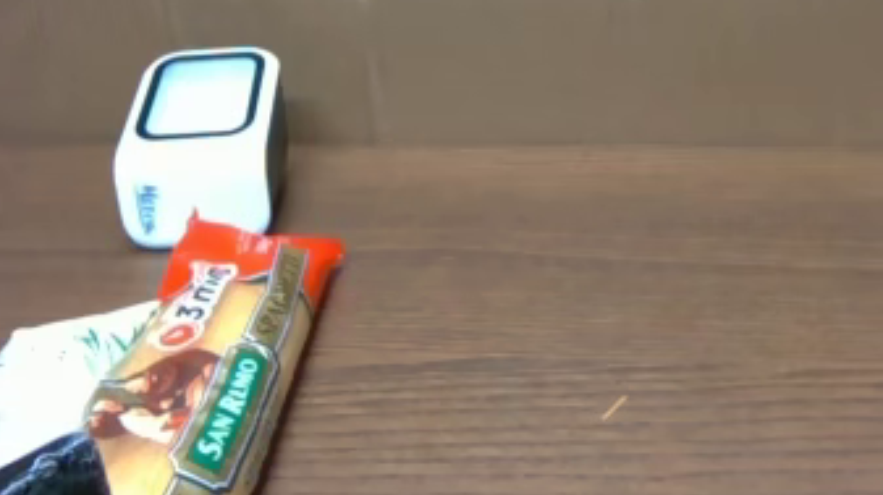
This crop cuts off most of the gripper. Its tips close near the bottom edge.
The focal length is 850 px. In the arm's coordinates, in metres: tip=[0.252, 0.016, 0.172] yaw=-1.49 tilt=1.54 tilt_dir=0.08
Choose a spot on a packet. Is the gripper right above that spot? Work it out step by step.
Packet: at (197, 417)
Spot straight below the gripper: below the image
Error right in the image ≈ -0.129 m
Error up in the image ≈ 0.180 m
Image right, in the arm's axes = (cos(yaw), sin(yaw)) = (cos(-1.49), sin(-1.49)) = (0.081, -0.997)
Image up, in the arm's axes = (-sin(yaw), cos(yaw)) = (0.997, 0.081)
Move = error right × image right + error up × image up = -0.129 × (0.081, -0.997) + 0.180 × (0.997, 0.081) = (0.169, 0.143) m
Goal = tip + move = (0.252, 0.016) + (0.169, 0.143) = (0.421, 0.159) m
Distance to move = √(0.169² + 0.143²) = 0.221 m
Lined up (within 0.02 m)? 0.221 ≥ 0.02, so no
